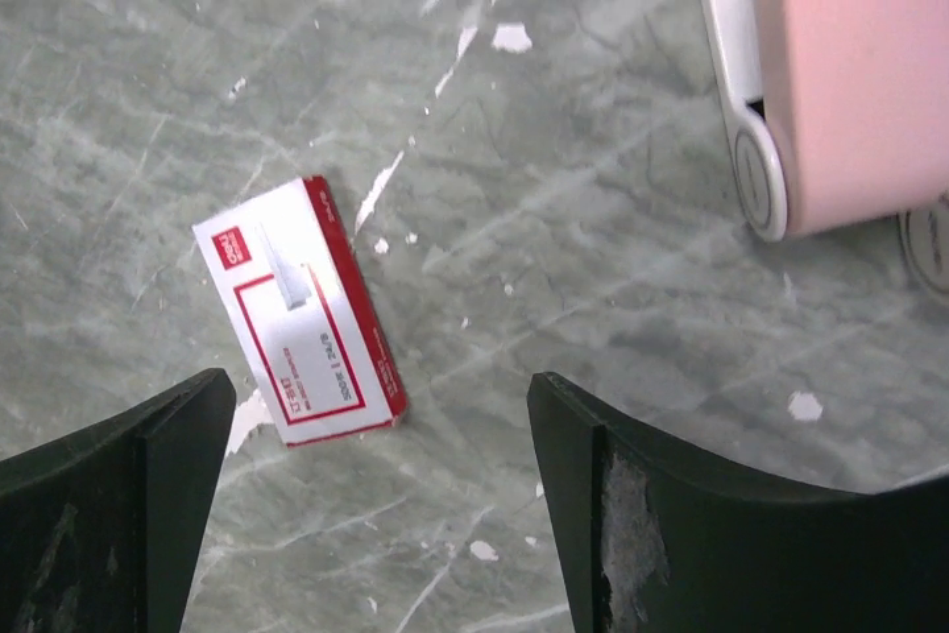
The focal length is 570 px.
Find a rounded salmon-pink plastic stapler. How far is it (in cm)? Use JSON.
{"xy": [846, 106], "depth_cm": 8.9}
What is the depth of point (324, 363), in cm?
15.9
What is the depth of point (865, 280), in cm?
12.5
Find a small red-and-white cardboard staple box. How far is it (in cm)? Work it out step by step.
Pixel: (306, 317)
Endpoints: (256, 196), (346, 434)
Size in pixels = sqrt((346 - 256)**2 + (434 - 196)**2) = 254 px
Physical size ~ 7.0 cm
Distance from the camera = focal length * physical size / size in pixels = 570 * 7.0 / 254 = 15.7 cm
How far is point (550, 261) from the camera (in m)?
0.145
